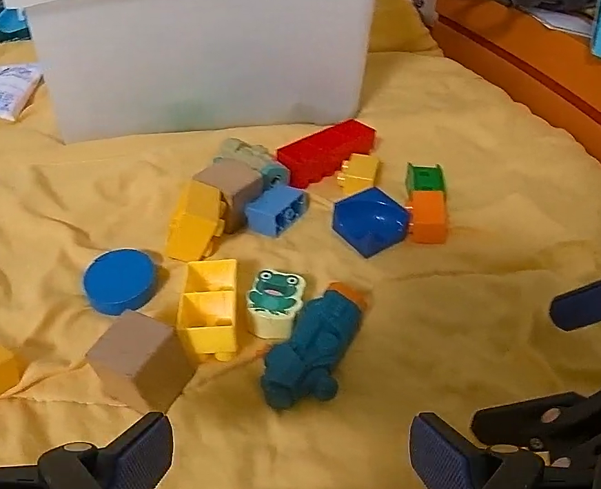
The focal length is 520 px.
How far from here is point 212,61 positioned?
34.7cm

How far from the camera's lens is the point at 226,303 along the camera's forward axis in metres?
0.23

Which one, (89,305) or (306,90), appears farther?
(306,90)

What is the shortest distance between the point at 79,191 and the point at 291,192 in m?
0.14

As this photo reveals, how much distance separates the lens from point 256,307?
0.23 metres

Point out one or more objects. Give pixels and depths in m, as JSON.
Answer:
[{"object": "blue disc", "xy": [120, 280], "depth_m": 0.248}, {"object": "red long brick", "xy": [326, 151], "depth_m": 0.330}, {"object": "translucent white bin", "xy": [209, 30], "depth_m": 0.329}, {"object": "yellow double brick", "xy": [210, 314], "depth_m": 0.226}, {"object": "tan cube", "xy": [140, 361], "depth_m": 0.183}, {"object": "frog tile", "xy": [276, 299], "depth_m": 0.235}]

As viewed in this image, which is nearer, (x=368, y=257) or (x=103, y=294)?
(x=103, y=294)

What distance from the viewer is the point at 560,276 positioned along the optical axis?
0.27 m

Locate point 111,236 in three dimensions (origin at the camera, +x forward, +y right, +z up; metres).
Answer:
(0.287, -0.110, 0.006)

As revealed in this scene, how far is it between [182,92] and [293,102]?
0.08 meters

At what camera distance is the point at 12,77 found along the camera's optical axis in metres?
0.43

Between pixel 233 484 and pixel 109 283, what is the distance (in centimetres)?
12.3

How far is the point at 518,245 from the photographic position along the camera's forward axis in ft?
0.94

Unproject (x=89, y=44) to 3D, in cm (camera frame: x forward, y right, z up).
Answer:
(31.6, -14.3, 14.2)

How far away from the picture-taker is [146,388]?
18.5 centimetres

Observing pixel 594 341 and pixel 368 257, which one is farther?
pixel 368 257

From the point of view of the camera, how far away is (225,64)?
351mm

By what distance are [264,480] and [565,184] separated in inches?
11.77
